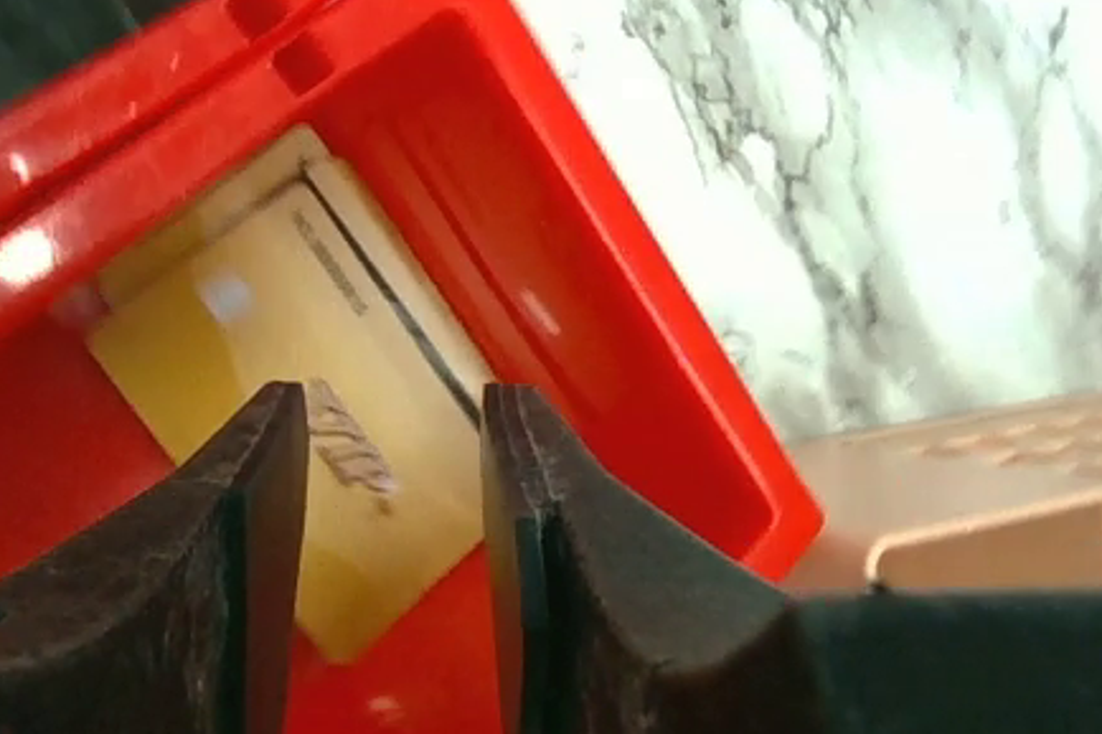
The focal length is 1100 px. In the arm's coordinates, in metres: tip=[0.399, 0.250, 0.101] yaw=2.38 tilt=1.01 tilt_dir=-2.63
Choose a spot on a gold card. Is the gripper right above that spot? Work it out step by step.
Gold card: pixel (285, 306)
Spot straight below the gripper: (231, 386)
Offset right in the image: about 0.008 m
Offset up in the image: about 0.016 m
Image right, in the arm's axes = (cos(yaw), sin(yaw)) = (cos(2.38), sin(2.38)) = (-0.724, 0.690)
Image up, in the arm's axes = (-sin(yaw), cos(yaw)) = (-0.690, -0.724)
Move = offset right * image right + offset up * image up = 0.008 * (-0.724, 0.690) + 0.016 * (-0.690, -0.724) = (-0.017, -0.006) m
Target = tip + move = (0.399, 0.250) + (-0.017, -0.006) = (0.382, 0.244) m
Distance to move = sqrt((-0.017)^2 + (-0.006)^2) = 0.018 m
Lined up (within 0.02 m)? 0.018 < 0.02, so yes
